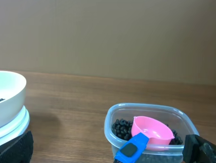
the tub at [156, 161] distance to camera (centimeters): 25.2
the surface at [34, 112] distance to camera (centimeters): 41.0
the surface at [41, 115] distance to camera (centimeters): 40.1
the surface at [191, 29] distance to camera (centimeters): 54.6
the surface at [201, 128] distance to camera (centimeters): 38.9
the surface at [191, 108] distance to camera (centimeters): 47.0
depth to the surface at [162, 12] (centimeters): 52.9
the tub at [156, 161] to the surface at [162, 12] dist (centimeters): 46.2
